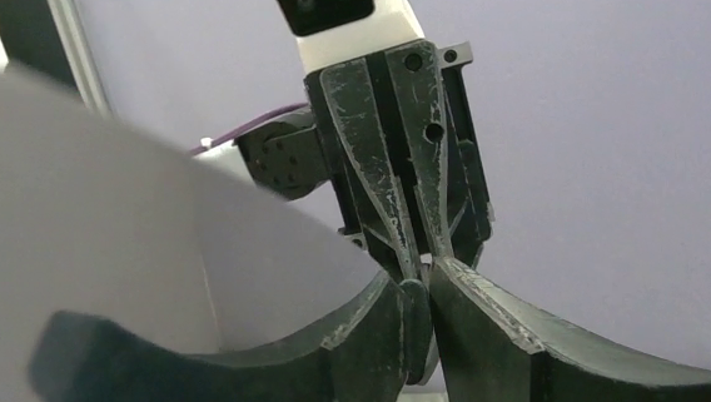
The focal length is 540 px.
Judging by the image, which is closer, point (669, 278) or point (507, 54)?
point (507, 54)

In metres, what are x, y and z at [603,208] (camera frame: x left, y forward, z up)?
(-0.320, 0.728, -0.010)

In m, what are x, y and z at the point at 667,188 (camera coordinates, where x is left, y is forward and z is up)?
(-0.389, 0.708, 0.016)

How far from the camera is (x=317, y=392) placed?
0.252 feet

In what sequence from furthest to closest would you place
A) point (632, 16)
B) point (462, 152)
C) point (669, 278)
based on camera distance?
1. point (669, 278)
2. point (632, 16)
3. point (462, 152)

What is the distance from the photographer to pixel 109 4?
2.383 ft

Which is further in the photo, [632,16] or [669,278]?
[669,278]

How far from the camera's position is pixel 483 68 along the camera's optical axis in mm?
689

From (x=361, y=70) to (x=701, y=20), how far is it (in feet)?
1.881

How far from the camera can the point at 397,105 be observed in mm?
244

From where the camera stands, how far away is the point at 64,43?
72.9 cm

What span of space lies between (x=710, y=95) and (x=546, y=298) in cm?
32.3

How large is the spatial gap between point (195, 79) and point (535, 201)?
0.491 m

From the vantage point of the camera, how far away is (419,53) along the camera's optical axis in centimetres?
23.9

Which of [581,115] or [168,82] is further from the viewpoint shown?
[168,82]

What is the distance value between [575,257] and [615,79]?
0.238m

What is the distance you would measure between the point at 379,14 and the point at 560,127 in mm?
506

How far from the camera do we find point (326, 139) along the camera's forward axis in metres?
0.262

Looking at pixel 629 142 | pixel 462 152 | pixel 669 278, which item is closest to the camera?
pixel 462 152

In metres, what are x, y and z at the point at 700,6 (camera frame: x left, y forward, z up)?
(-0.385, 0.634, 0.218)

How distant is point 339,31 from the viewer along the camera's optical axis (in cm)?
25.8

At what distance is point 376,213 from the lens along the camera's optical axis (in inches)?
9.53

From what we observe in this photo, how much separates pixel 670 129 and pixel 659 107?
0.104 ft
